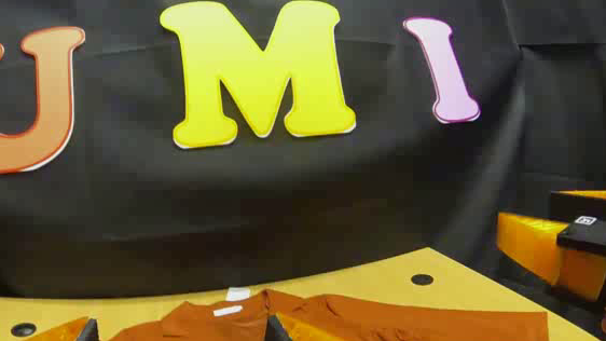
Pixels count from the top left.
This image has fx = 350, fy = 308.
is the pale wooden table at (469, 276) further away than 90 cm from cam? No.
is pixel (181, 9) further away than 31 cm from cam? Yes.
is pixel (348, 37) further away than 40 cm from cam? Yes.
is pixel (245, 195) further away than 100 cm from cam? No.
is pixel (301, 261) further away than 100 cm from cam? No.
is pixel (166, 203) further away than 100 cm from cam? No.
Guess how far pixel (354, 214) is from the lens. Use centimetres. ~70.6 cm.
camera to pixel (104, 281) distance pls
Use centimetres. ~56.4 cm.
